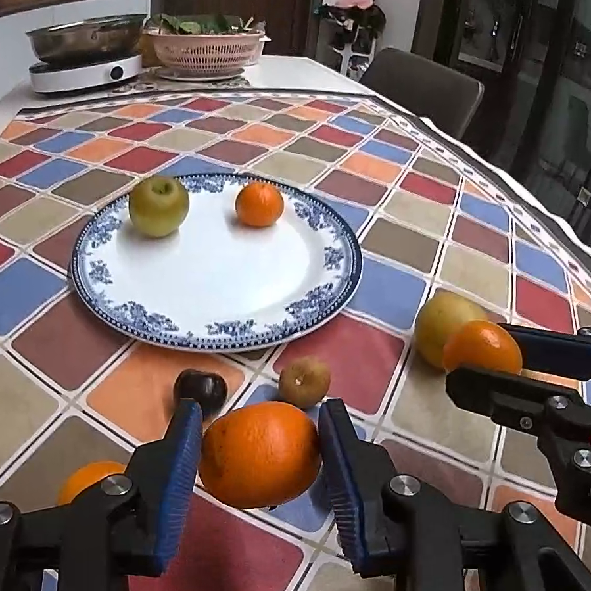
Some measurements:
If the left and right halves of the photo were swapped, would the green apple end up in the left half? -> No.
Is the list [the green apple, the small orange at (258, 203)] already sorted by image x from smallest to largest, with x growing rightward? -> Yes.
